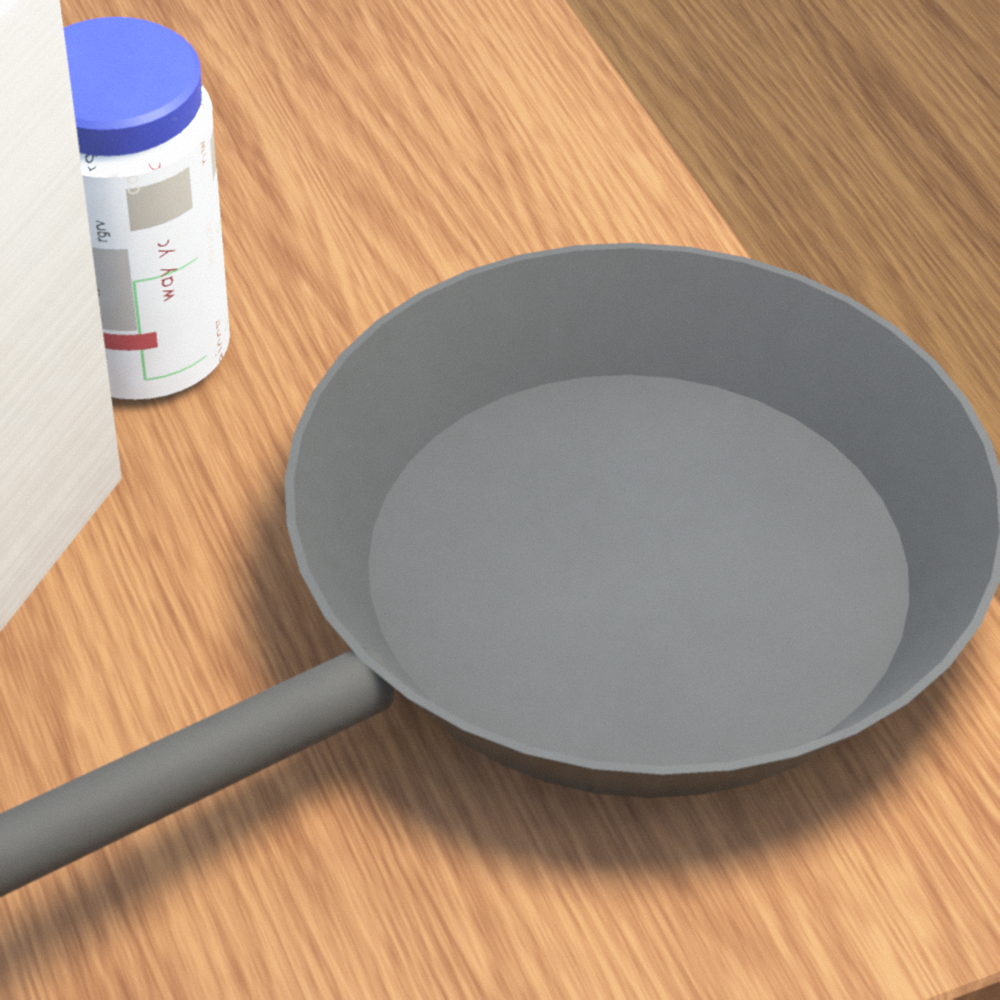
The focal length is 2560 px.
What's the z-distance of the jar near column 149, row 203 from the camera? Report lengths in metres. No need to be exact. 0.86
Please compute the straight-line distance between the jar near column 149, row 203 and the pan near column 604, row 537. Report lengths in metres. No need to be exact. 0.19
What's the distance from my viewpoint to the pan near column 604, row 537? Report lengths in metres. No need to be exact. 0.89
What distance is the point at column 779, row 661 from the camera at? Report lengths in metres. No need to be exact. 0.85
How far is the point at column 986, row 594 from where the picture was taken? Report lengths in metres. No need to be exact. 0.82
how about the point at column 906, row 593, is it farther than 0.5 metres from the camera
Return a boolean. true
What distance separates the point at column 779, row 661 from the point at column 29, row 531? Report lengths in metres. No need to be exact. 0.25
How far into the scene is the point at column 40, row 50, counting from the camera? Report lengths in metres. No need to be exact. 0.76
